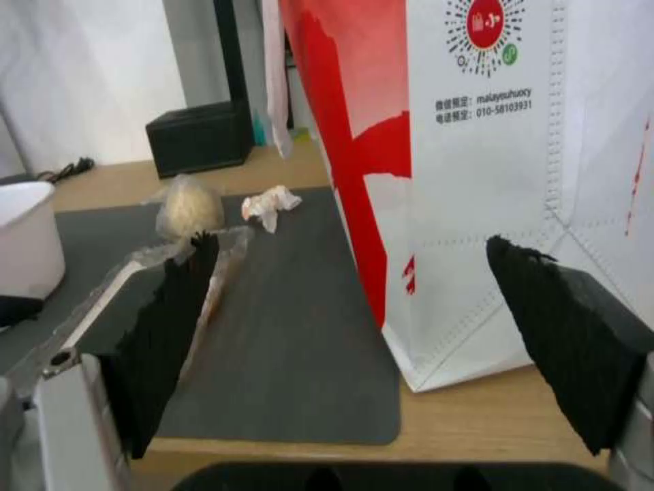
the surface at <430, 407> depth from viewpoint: 26 cm.
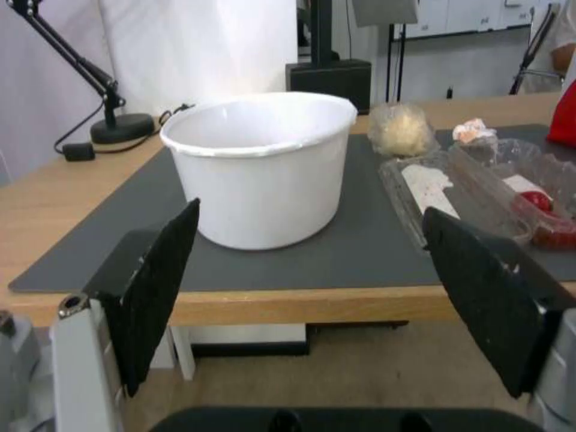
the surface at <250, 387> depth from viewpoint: 111 cm.
